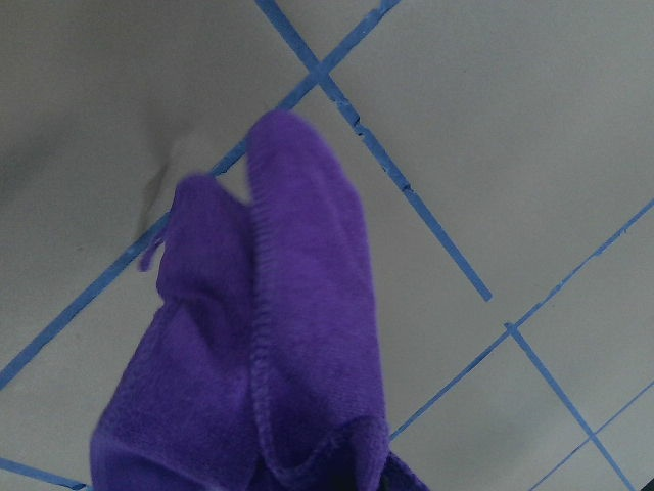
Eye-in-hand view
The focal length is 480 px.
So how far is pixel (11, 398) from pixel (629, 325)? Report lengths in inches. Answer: Straight line: 29.5 in.
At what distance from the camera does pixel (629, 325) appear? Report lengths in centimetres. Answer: The depth is 68.1 cm.
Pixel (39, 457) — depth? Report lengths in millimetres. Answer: Pixel (39, 457) sits about 397 mm away.
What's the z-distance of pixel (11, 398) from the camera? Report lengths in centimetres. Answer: Approximately 36.3 cm.
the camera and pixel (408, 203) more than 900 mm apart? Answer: nope
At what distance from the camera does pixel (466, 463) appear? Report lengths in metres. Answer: Somewhere near 0.682 m.
